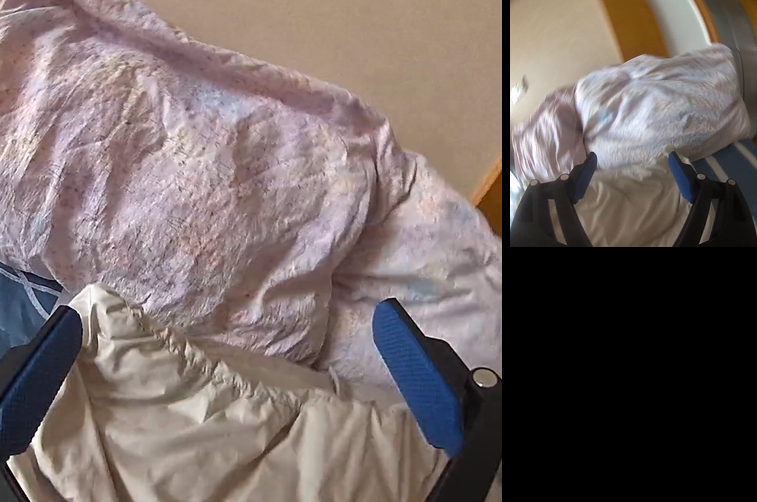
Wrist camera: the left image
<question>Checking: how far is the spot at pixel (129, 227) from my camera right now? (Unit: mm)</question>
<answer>300 mm</answer>
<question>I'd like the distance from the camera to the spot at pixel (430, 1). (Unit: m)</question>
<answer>0.364 m</answer>
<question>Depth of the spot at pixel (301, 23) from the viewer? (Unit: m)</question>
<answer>0.385 m</answer>
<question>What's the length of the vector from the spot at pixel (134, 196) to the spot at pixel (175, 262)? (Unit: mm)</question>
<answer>69 mm</answer>
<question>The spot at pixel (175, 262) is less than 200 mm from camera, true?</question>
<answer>No</answer>
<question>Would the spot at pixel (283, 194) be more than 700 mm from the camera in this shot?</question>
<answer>No</answer>
